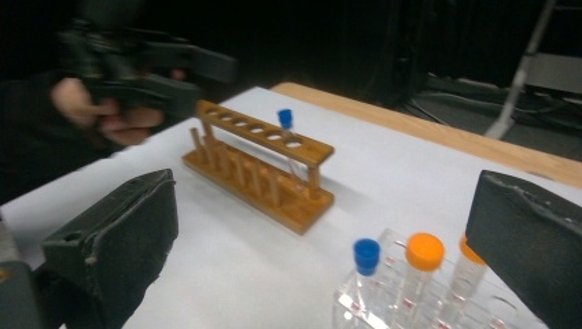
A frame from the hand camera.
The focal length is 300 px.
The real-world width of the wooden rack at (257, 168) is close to 4.0 inches.
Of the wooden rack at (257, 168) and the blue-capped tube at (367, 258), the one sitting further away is the wooden rack.
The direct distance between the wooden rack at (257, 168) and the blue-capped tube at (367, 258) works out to 7.8 inches.
